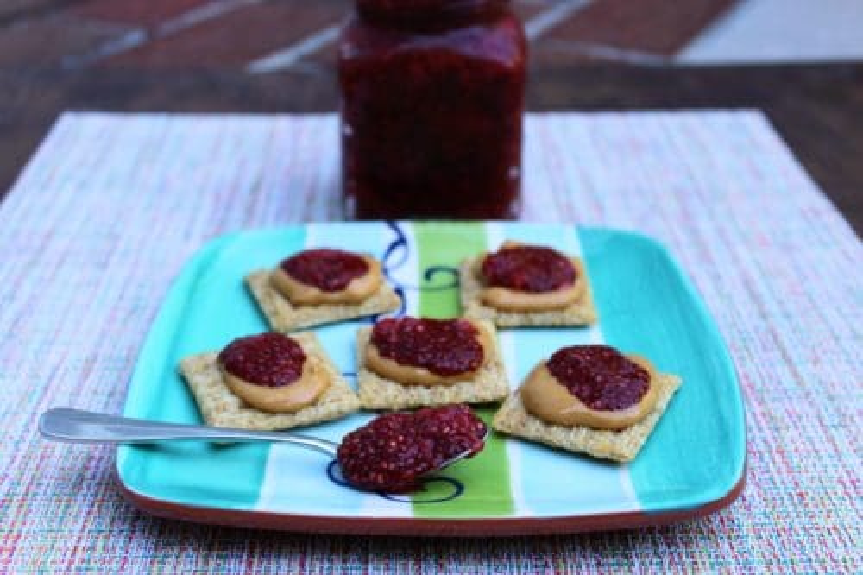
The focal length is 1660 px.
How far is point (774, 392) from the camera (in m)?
0.554
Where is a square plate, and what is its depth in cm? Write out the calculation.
Position in the image: (491, 477)
Edge pixels: (128, 394), (739, 394)
Size in the image = 739 - 128 = 611 px
Real size ≈ 18.2 cm
Distance = focal length * real size / size in the image = 1660 * 18.2 / 611 = 49.4 cm
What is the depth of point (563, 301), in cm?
57.2
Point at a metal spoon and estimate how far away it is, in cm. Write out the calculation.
Position in the image: (161, 432)
Edge pixels: (40, 422), (485, 439)
Size in the image = sqrt((485 - 40)^2 + (439 - 422)^2) = 445 px
Real size ≈ 13.2 cm
Distance = focal length * real size / size in the image = 1660 * 13.2 / 445 = 49.2 cm
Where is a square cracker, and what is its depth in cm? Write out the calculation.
Position in the image: (585, 434)
Edge pixels: (497, 430), (658, 420)
Size in the image = sqrt((658 - 497)^2 + (430 - 420)^2) = 161 px
Real size ≈ 4.8 cm
Distance = focal length * real size / size in the image = 1660 * 4.8 / 161 = 49.5 cm
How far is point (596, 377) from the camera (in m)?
0.512
